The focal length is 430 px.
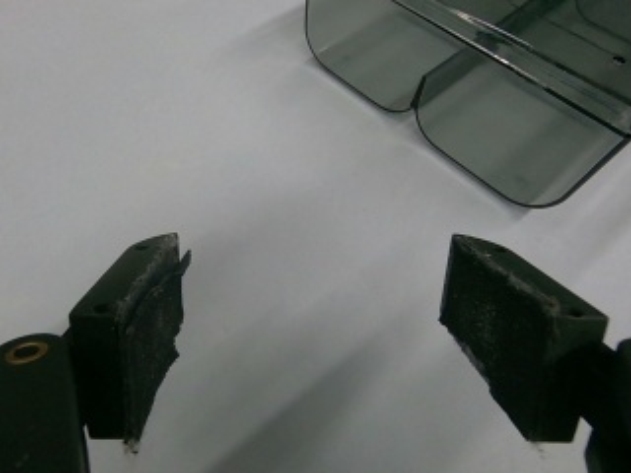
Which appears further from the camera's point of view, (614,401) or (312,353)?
(312,353)

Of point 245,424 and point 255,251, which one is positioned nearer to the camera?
point 245,424

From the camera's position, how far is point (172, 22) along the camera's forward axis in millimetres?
201

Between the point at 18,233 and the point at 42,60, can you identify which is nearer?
the point at 18,233

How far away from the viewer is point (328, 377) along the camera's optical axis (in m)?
0.126

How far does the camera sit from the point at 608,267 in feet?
0.500

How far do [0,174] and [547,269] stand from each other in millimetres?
199

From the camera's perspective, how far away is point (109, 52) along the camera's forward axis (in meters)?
0.188

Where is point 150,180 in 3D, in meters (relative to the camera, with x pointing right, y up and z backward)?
(-0.062, 0.021, -0.155)

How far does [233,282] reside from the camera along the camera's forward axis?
13.8 cm

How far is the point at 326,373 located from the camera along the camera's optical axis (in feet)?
0.416

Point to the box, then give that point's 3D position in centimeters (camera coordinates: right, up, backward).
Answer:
(491, 93), at (7.4, 6.0, -18.7)

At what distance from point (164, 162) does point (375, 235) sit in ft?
0.274

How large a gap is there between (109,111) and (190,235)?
0.071 metres

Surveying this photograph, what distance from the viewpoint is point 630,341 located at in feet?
0.231

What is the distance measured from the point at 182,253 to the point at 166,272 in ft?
0.188

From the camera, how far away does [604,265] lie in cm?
15.3

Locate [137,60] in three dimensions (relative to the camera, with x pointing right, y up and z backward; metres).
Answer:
(-0.081, 0.080, -0.187)
